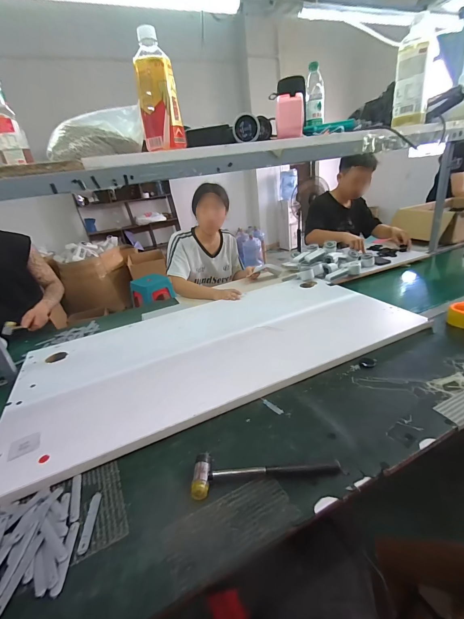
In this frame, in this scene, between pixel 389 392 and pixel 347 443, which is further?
pixel 389 392

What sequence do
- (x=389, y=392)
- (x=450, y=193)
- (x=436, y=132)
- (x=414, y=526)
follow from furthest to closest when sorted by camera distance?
1. (x=450, y=193)
2. (x=414, y=526)
3. (x=436, y=132)
4. (x=389, y=392)

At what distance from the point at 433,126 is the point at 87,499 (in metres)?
1.157

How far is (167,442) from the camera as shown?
62.4cm

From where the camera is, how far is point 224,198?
1.389 metres

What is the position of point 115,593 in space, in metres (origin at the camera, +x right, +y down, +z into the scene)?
(-0.158, 0.383, 0.390)

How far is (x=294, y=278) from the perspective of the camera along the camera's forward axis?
135.3cm

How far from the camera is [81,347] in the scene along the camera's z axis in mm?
981

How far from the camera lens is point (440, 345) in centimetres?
80.1

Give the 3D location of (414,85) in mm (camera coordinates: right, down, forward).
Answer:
(449, -552, 710)

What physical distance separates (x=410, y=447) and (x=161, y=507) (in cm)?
45.8

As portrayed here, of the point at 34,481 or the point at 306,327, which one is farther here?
the point at 306,327

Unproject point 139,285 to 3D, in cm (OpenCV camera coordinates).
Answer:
(-80.4, -20.9, 250.2)

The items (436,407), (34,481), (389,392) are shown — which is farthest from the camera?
(389,392)

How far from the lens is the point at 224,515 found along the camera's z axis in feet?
1.529

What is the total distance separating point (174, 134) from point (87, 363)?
2.283 feet

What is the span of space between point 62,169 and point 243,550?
64.6cm

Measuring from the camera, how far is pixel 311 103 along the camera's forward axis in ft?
2.981

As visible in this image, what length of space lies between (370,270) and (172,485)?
126.4 cm

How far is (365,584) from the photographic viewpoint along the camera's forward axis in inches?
19.86

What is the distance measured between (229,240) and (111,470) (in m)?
1.229

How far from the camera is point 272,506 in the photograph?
46.6 cm
